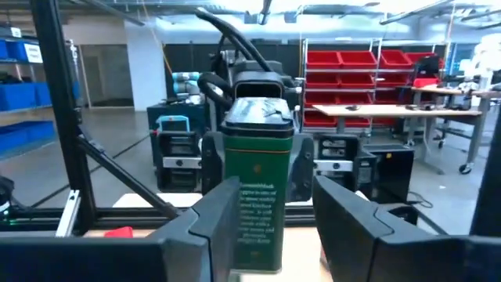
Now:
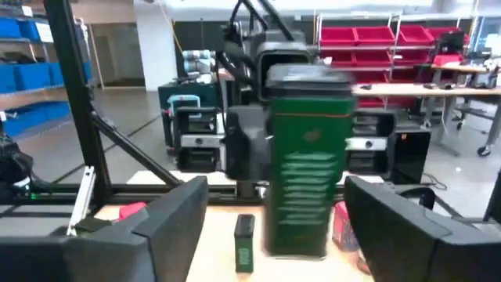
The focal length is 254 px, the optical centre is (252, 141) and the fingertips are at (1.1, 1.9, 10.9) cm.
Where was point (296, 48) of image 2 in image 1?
[268, 78]
